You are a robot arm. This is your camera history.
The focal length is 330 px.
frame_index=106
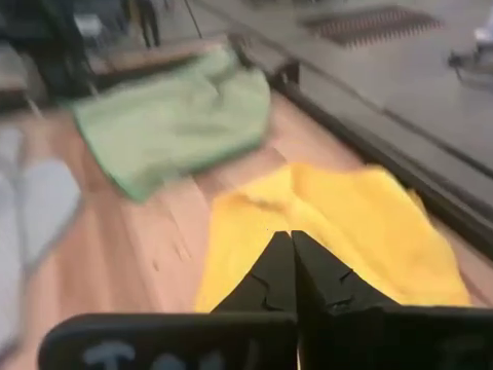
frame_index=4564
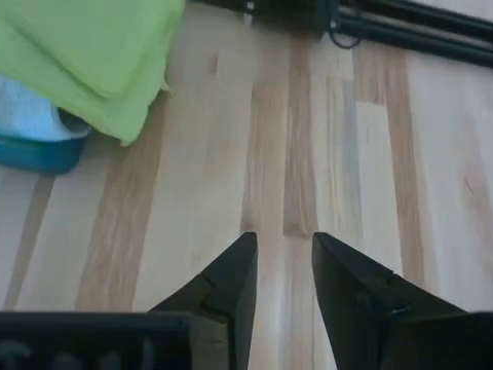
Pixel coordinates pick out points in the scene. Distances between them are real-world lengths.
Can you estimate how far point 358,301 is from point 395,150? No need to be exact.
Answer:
The distance is about 372 millimeters.
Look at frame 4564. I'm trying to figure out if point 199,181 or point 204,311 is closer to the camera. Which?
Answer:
Point 204,311 is nearer the lens.
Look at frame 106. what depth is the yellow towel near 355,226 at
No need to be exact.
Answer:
I'd estimate 374 millimeters.
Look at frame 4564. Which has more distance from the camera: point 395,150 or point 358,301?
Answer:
Point 395,150 is the farther one.
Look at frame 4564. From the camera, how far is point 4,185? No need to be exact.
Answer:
Roughly 301 millimeters.
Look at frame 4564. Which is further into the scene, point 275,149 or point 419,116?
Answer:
point 419,116
